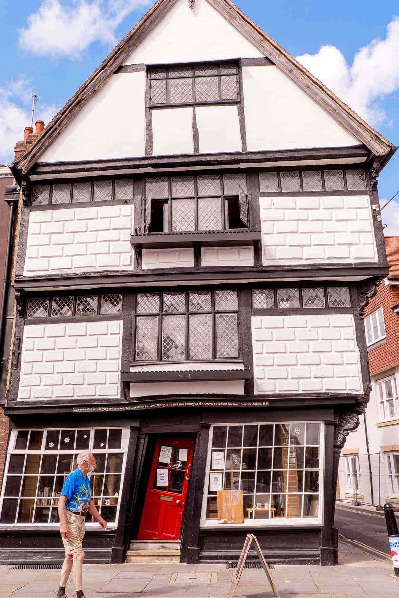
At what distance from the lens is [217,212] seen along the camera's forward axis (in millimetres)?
11420

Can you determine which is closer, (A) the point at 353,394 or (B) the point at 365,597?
(B) the point at 365,597

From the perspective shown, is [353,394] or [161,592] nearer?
[161,592]

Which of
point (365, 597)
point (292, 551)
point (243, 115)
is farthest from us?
point (243, 115)

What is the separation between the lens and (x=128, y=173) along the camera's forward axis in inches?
458

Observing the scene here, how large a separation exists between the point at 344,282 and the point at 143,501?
6.53 m

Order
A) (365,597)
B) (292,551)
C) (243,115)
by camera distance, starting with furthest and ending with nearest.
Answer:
(243,115) → (292,551) → (365,597)

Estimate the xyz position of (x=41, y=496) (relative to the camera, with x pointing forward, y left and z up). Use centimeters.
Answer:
(1059, 329, -412)

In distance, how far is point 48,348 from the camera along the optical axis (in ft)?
36.2

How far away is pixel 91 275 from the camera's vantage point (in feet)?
36.4

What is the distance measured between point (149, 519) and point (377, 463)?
14996 mm

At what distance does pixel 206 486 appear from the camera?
10349mm

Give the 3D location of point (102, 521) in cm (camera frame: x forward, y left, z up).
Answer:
(706, 135, -310)

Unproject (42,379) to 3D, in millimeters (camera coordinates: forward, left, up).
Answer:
(10886, 3385, -1723)

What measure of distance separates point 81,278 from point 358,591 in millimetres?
7733

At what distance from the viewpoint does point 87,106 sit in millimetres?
12060

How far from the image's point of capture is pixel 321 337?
1073cm

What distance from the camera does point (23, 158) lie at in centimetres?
1160

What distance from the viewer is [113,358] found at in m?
10.8

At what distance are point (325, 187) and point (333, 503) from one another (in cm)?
674

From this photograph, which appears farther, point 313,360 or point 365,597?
point 313,360

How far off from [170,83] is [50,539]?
1054 centimetres

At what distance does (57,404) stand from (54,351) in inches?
44.9
